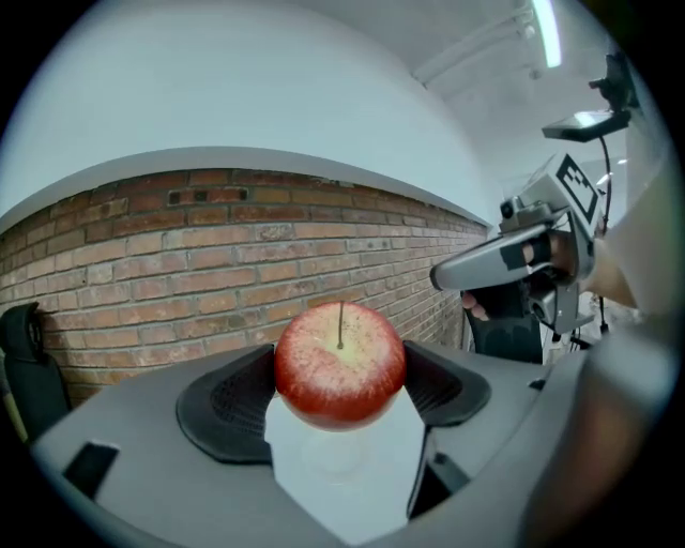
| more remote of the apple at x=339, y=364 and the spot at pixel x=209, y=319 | spot at pixel x=209, y=319 |
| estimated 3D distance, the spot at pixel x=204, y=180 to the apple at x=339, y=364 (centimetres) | 52.8 |
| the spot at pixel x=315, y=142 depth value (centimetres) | 34.7 |
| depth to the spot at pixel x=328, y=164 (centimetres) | 39.4 |
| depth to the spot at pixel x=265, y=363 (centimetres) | 6.6 |
